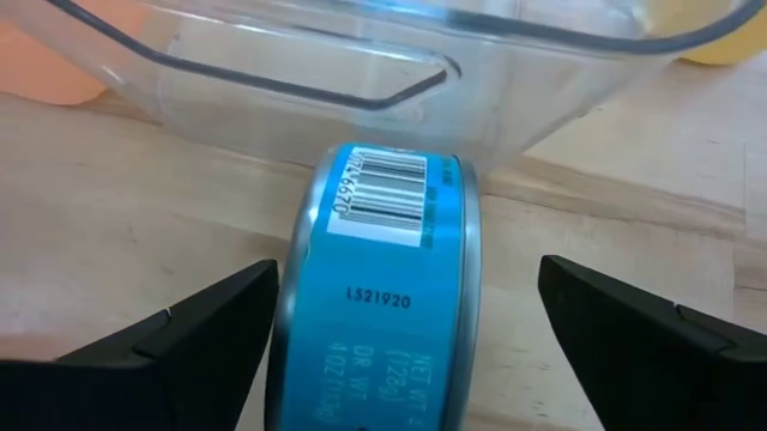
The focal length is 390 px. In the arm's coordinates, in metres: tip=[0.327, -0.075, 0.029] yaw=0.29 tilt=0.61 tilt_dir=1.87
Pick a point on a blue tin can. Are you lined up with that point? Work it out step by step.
Blue tin can: pixel (384, 287)
Going straight down, the gripper lands at: (418, 278)
Gap right in the image ≈ -0.010 m
Gap up in the image ≈ -0.004 m
Image right, in the arm's axes = (cos(yaw), sin(yaw)) = (cos(0.29), sin(0.29)) = (0.958, 0.286)
Image up, in the arm's axes = (-sin(yaw), cos(yaw)) = (-0.286, 0.958)
Move = gap right × image right + gap up × image up = -0.010 × (0.958, 0.286) + (-0.004) × (-0.286, 0.958) = (-0.008, -0.007) m
New position = tip + move = (0.327, -0.075) + (-0.008, -0.007) = (0.319, -0.082) m
Length of the move = √((-0.008)² + (-0.007)²) = 0.011 m
Lined up (within 0.02 m)? 0.011 < 0.02, so yes
